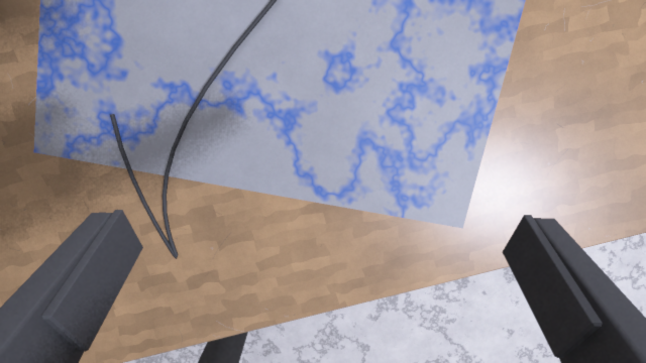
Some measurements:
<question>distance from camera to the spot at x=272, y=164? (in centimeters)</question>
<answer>~26.5 cm</answer>
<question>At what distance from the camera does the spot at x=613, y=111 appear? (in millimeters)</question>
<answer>~268 mm</answer>
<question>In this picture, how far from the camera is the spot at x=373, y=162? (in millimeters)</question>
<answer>~268 mm</answer>
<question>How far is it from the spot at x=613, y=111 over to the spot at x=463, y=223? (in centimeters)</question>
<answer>~15.1 cm</answer>
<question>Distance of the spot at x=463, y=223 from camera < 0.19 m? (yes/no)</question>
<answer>no</answer>
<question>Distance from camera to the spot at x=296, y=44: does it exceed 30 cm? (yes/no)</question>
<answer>no</answer>
